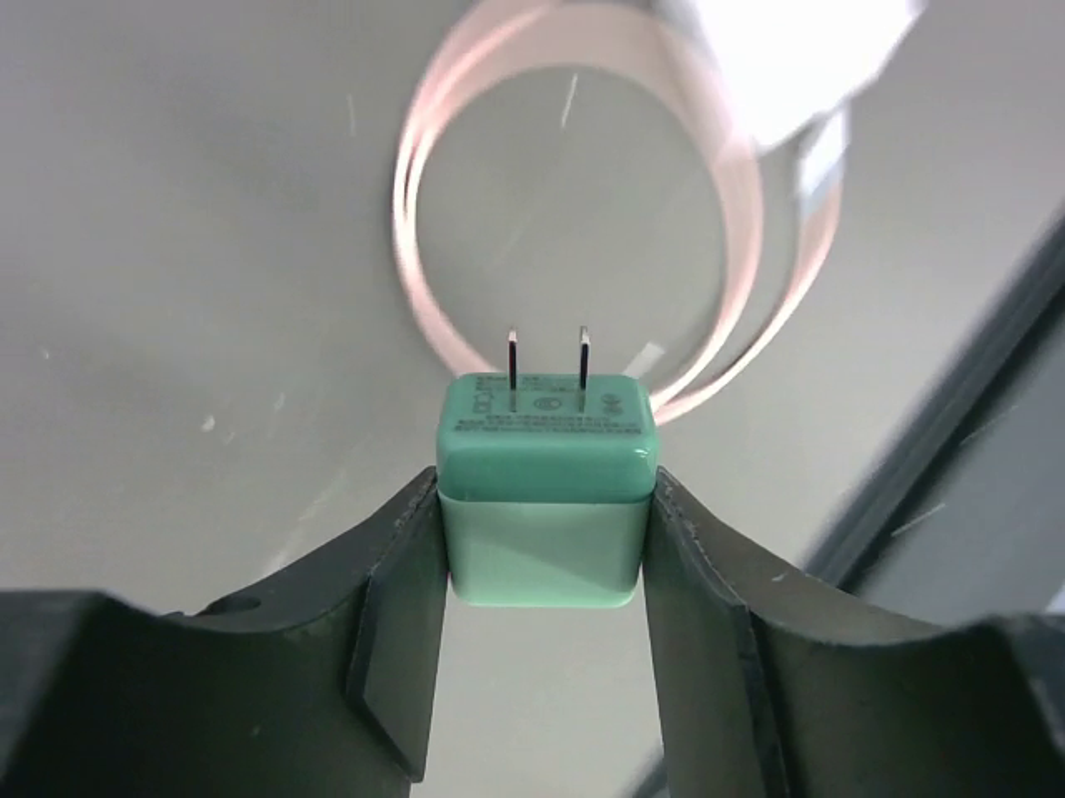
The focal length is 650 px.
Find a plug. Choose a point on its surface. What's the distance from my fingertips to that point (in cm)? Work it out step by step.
Where the fingertips would meet: at (545, 483), depth ~ 14.9 cm
Plug: at (544, 456), depth ~ 11.4 cm
Forward = object depth - fingertip depth = 11.4 - 14.9 = -3.5 cm
Right of the fingertips ~ 0.0 cm
Down from the fingertips ~ -0.9 cm
Total distance = sqrt(forward**2 + right**2 + down**2) = sqrt((-3.5)**2 + 0.0**2 + (-0.9)**2) = 3.6 cm
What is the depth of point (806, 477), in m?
0.270
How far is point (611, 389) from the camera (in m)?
0.128
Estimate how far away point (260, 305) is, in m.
0.191
